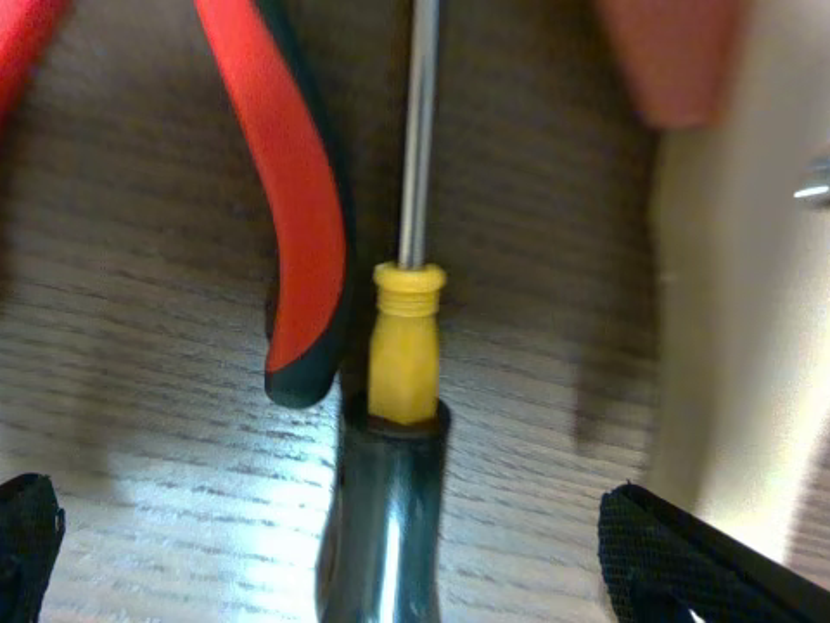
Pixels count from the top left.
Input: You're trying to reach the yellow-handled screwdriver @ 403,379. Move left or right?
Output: right
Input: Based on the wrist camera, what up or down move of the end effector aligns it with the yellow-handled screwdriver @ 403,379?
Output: 1.0 inches up
